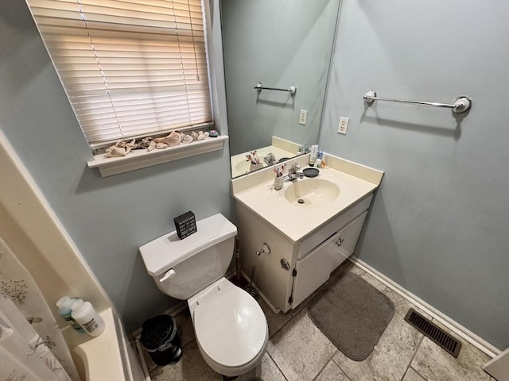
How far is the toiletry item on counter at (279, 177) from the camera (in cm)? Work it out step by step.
Opposite edges: (280, 165), (277, 190)
Actual size ≈ 17.2 cm
Size in pixels = √((280 − 277)² + (190 − 165)²) = 25 px
Focal length ≈ 200 px
Distance from the camera = focal length × actual size ÷ size in pixels = 200 × 17.2 ÷ 25 = 137.6 cm
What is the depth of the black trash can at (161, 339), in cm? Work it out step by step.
Opposite edges: (161, 314), (161, 366)
Actual size ≈ 28.9 cm
Size in pixels = 366 − 314 = 52 px
Distance from the camera = focal length × actual size ÷ size in pixels = 200 × 28.9 ÷ 52 = 111.2 cm
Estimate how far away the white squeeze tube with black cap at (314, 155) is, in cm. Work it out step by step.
Opposite edges: (314, 144), (312, 165)
Actual size ≈ 17.0 cm
Size in pixels = √((314 − 312)² + (165 − 144)²) = 21 px
Distance from the camera = focal length × actual size ÷ size in pixels = 200 × 17.0 ÷ 21 = 161.9 cm
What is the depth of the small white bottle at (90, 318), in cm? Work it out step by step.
Opposite edges: (74, 302), (101, 334)
Actual size ≈ 17.1 cm
Size in pixels = √((101 − 74)² + (334 − 302)²) = 42 px
Distance from the camera = focal length × actual size ÷ size in pixels = 200 × 17.1 ÷ 42 = 81.4 cm
